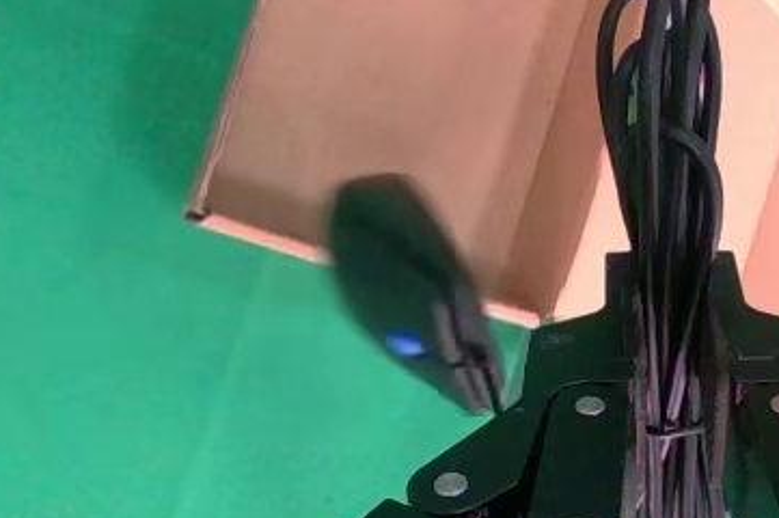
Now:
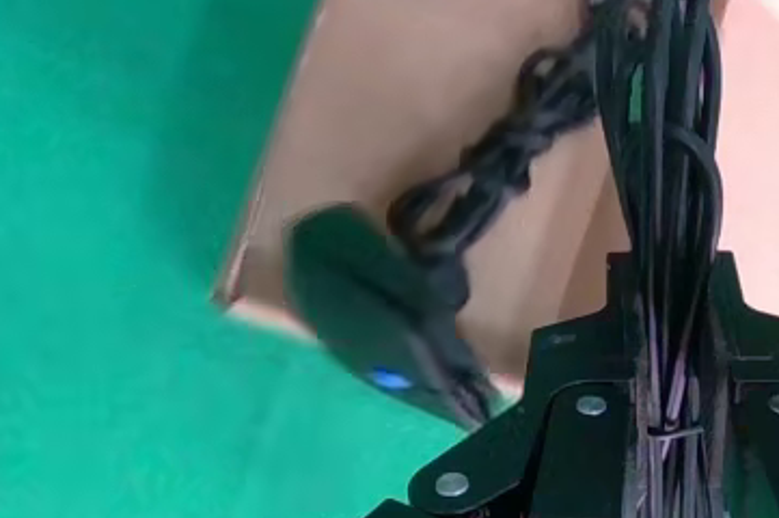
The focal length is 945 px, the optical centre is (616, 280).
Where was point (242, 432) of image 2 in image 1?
[212, 351]
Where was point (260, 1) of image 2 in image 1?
out of view
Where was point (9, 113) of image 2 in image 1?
out of view
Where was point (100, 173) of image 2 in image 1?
[75, 102]
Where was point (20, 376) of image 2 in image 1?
[1, 291]
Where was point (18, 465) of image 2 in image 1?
[0, 374]
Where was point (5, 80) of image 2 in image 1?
out of view
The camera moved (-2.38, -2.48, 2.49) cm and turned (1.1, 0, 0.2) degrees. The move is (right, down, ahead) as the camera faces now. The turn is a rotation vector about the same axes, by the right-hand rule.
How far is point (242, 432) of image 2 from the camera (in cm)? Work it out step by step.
Same point in image 1: (212, 351)
Lens distortion: small
Without the rotation = (212, 351) rotated by (-1.1, 0, -0.2) degrees = (212, 371)
Shift in y = 371 - 432 = -61 px
Pixels from centre = 371 - 280 = 91 px
Depth = (focal length × move down - pixels from centre × move ahead) / shift = (945 × (-2.48) - 91 × 2.49) / (-61) = (-2343.6 - 226.59) / (-61) = -2570.19 / (-61) = 42.1 cm
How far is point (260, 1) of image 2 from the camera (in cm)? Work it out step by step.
Same point in image 1: out of view, so can't triangulate
Estimated depth ≈ 40.0 cm
